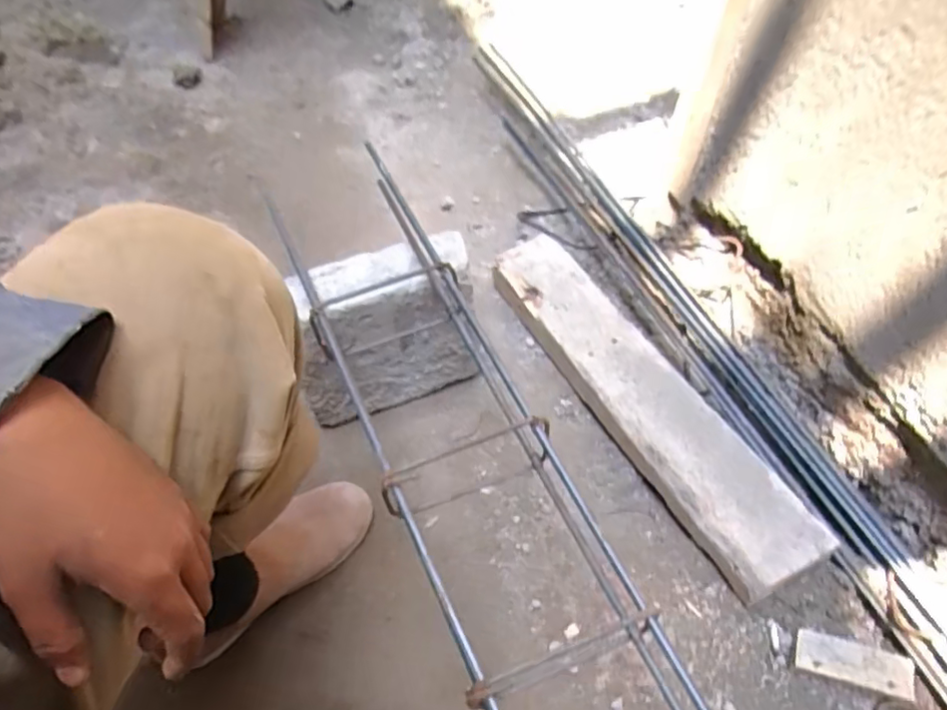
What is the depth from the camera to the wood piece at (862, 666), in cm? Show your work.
Edges: (794, 645), (915, 681)
True size across the line of sight ≈ 12.7 cm
Size in pixels = sqrt((915 - 794)^2 + (681 - 645)^2) = 126 px
Focal length ≈ 600 px
Distance from the camera = focal length * true size / size in pixels = 600 * 12.7 / 126 = 60.5 cm
